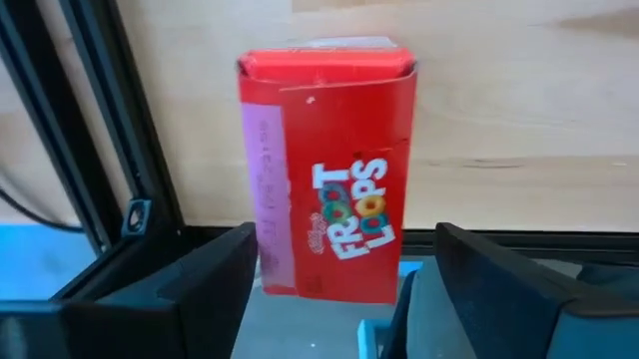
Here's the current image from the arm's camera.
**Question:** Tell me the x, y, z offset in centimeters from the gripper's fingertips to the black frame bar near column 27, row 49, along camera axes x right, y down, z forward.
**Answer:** (-18.7, -9.9, 8.3)

